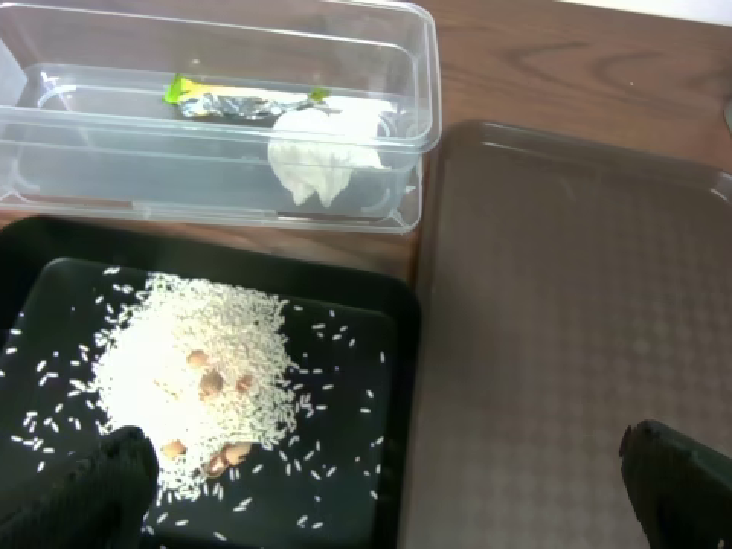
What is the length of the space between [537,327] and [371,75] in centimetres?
23.8

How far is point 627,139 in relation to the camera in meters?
0.460

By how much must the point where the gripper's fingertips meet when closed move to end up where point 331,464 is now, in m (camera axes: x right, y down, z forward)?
(-0.024, 0.085, 0.214)

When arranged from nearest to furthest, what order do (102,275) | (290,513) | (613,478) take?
1. (290,513)
2. (613,478)
3. (102,275)

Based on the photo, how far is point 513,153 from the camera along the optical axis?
43.5 cm

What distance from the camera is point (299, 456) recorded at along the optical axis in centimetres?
30.9

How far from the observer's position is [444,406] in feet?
1.090

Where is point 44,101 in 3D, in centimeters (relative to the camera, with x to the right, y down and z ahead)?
(-26.0, -14.1, 40.9)

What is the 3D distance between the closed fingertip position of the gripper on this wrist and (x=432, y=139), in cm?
24.1

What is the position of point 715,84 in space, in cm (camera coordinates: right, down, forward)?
(37.3, -20.2, 50.9)

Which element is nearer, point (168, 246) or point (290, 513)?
point (290, 513)

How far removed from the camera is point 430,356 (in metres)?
0.346

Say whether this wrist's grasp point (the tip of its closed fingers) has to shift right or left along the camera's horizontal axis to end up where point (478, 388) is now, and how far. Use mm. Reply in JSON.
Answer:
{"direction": "right", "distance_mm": 75}

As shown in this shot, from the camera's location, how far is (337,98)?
41.0 cm

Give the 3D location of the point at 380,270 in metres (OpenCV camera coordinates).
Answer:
(0.011, -0.003, 0.375)

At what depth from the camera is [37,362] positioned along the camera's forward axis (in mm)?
320

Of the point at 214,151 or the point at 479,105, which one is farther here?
the point at 479,105

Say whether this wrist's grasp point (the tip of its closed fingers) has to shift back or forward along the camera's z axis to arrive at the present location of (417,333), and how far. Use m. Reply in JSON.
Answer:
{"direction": "forward", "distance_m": 0.224}

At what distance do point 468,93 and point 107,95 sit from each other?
318 millimetres

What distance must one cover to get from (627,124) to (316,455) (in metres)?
0.417

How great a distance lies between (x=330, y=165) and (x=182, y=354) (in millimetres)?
155

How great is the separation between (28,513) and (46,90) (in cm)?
44.7

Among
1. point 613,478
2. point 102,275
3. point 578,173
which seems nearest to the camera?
point 613,478

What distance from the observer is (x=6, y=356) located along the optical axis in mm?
320

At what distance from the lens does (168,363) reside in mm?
323

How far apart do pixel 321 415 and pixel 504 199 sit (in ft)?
0.757
